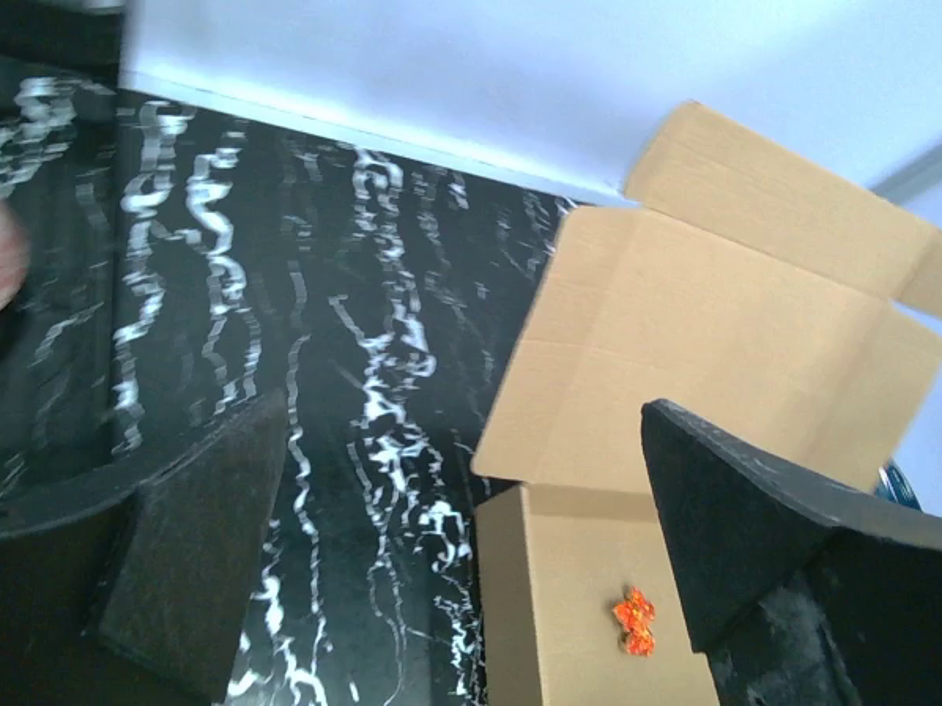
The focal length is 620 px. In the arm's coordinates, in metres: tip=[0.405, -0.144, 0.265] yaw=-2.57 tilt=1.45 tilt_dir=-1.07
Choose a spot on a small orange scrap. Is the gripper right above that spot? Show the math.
Small orange scrap: pixel (635, 612)
Where the gripper would land: (245, 581)
Error right in the picture ~ 0.273 m
Error up in the picture ~ 0.003 m
Picture right, in the arm's axes = (cos(yaw), sin(yaw)) = (cos(-2.57), sin(-2.57)) = (-0.841, -0.541)
Picture up, in the arm's axes = (-sin(yaw), cos(yaw)) = (0.541, -0.841)
Move = error right * picture right + error up * picture up = 0.273 * (-0.841, -0.541) + 0.003 * (0.541, -0.841) = (-0.228, -0.150) m
Goal = tip + move = (0.405, -0.144) + (-0.228, -0.150) = (0.177, -0.294) m
Distance to move = sqrt((-0.228)**2 + (-0.150)**2) = 0.273 m
Lined up (within 0.02 m)? 0.273 >= 0.02, so no
